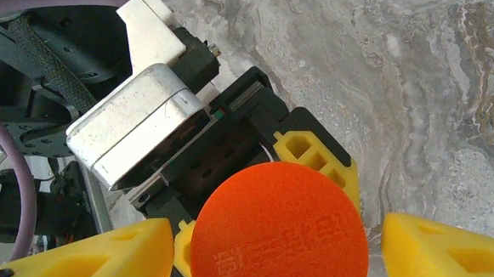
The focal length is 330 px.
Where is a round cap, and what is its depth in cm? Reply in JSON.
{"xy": [278, 241], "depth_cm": 8.9}
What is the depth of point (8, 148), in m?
0.17
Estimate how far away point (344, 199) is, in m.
0.09
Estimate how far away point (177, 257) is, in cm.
14.6
